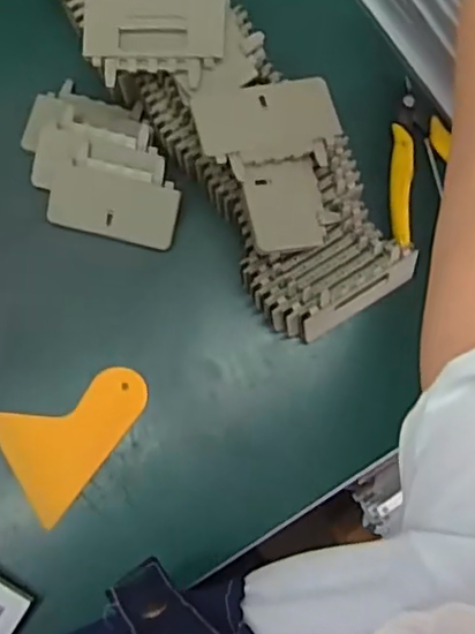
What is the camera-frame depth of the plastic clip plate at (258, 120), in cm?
41.9
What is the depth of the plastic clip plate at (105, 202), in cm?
46.8
